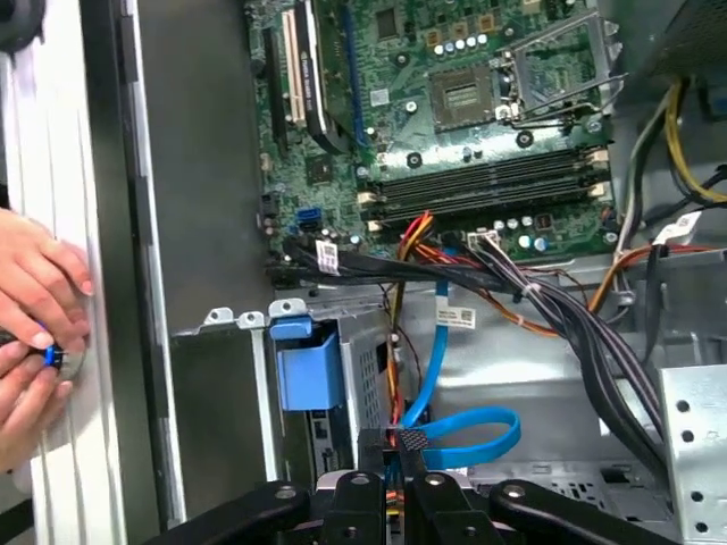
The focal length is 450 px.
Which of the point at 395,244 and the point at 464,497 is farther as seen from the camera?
the point at 395,244

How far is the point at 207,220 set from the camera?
0.27 metres

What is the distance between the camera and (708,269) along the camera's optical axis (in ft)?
0.57

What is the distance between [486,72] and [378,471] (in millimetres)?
277

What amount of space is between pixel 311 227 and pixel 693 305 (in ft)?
0.77

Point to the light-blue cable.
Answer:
(486, 451)

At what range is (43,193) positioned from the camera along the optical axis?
440 mm

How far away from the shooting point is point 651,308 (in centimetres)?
21.5

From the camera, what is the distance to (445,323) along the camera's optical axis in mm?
274

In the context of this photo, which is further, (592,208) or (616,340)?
(592,208)

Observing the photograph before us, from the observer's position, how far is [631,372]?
0.20 m

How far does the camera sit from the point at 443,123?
314mm

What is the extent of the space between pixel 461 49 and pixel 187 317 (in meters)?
0.25

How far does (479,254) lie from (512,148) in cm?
8.9

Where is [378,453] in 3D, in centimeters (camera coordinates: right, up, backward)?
(0.6, -5.5, -14.1)

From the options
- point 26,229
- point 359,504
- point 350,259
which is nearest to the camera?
point 359,504

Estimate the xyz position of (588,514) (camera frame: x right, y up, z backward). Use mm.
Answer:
(51, -53, -99)

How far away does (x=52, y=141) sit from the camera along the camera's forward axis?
438 mm
